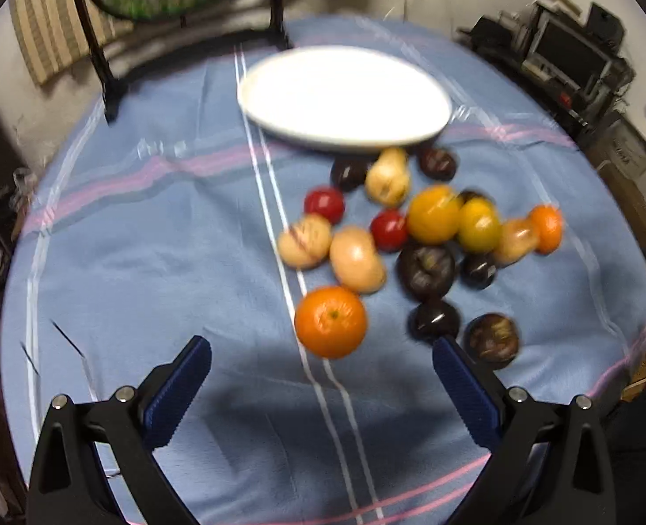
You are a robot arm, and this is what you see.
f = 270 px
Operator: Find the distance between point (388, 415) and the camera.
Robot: 5.8 in
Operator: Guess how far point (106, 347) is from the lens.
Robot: 6.3 in
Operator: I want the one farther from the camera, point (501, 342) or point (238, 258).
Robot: point (238, 258)
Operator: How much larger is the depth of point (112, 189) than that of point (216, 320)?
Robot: 2.1 in
